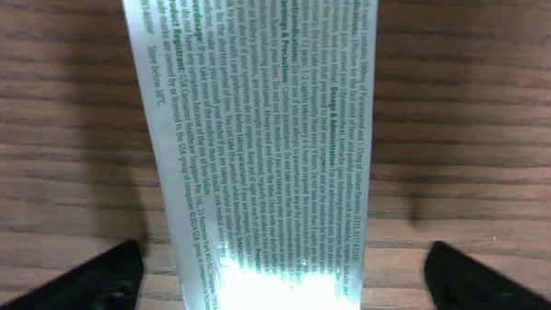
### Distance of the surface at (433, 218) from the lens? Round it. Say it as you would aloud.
Ten centimetres

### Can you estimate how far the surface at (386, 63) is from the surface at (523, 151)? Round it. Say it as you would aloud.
Six centimetres

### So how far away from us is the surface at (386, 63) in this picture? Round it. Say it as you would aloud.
Eight centimetres

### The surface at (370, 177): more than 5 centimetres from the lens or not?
Yep

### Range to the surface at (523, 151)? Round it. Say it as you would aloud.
Nine centimetres

